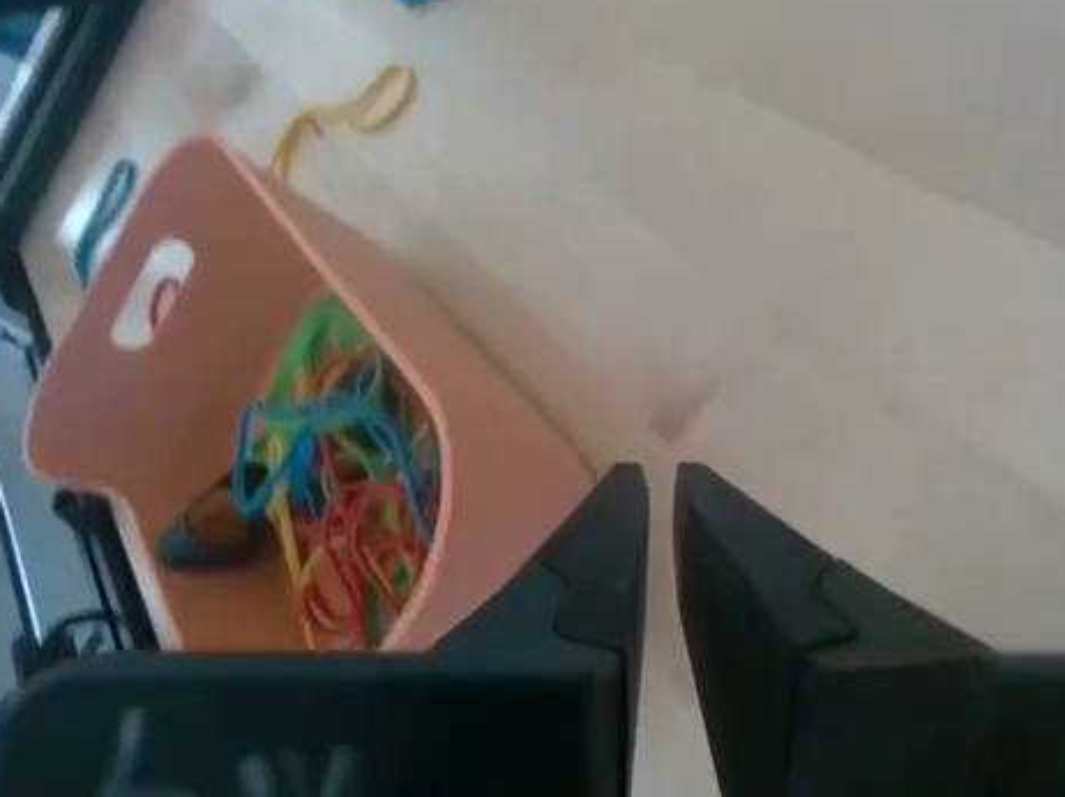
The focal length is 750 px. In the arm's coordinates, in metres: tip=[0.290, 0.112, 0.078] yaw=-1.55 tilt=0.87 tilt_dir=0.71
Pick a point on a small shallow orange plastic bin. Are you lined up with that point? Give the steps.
Small shallow orange plastic bin: at (132, 418)
Going straight down, the gripper lands at: (861, 538)
Gap right in the picture ≈ -0.256 m
Gap up in the picture ≈ 0.051 m
Picture right, in the arm's axes = (cos(yaw), sin(yaw)) = (cos(-1.55), sin(-1.55)) = (0.021, -1.000)
Picture up, in the arm's axes = (-sin(yaw), cos(yaw)) = (1.000, 0.021)
Move = gap right × picture right + gap up × picture up = -0.256 × (0.021, -1.000) + 0.051 × (1.000, 0.021) = (0.046, 0.257) m
Target = tip + move = (0.290, 0.112) + (0.046, 0.257) = (0.336, 0.369) m
Length of the move = √(0.046² + 0.257²) = 0.261 m
Lined up (within 0.02 m)? 0.261 ≥ 0.02, so no
